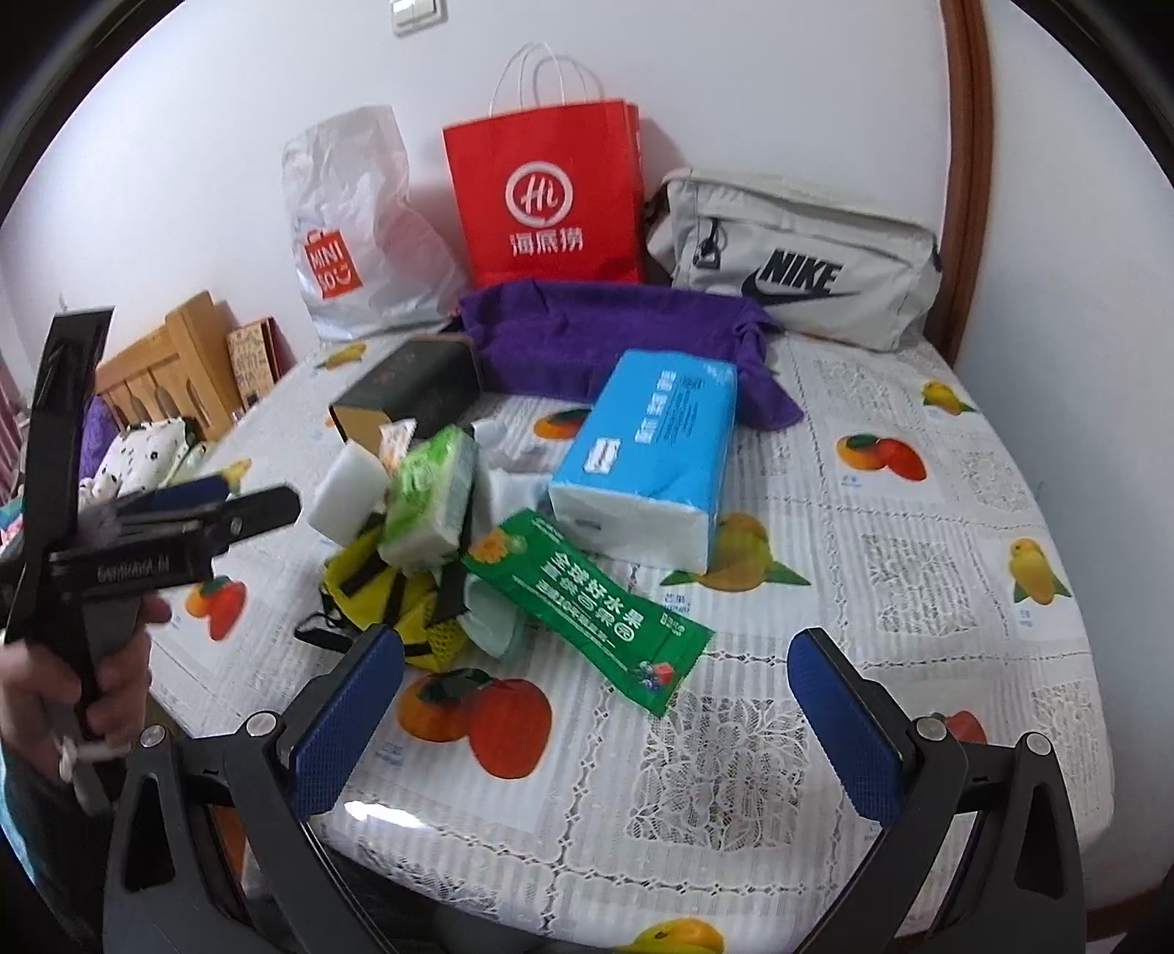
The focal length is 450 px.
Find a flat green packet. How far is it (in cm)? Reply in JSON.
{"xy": [588, 610], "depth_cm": 22.2}
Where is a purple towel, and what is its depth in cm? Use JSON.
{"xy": [617, 338], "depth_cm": 46.9}
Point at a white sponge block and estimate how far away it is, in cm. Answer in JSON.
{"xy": [349, 485], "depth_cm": 23.1}
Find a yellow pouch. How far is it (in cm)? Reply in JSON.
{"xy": [381, 594], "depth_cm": 23.8}
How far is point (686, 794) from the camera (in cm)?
16.8
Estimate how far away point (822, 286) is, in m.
0.42
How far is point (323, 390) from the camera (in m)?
0.47
